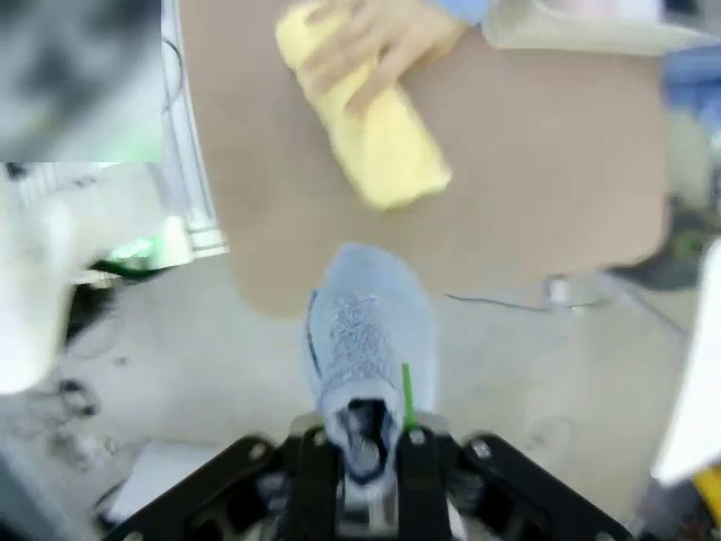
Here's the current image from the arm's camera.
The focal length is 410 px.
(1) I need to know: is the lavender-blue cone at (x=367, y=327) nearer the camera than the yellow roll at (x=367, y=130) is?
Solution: yes
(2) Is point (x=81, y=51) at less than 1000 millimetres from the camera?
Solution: yes
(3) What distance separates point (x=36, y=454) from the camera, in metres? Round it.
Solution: about 1.81 metres
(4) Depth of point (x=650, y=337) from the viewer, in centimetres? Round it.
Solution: about 155 centimetres
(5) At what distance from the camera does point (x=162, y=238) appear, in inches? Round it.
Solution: about 24 inches
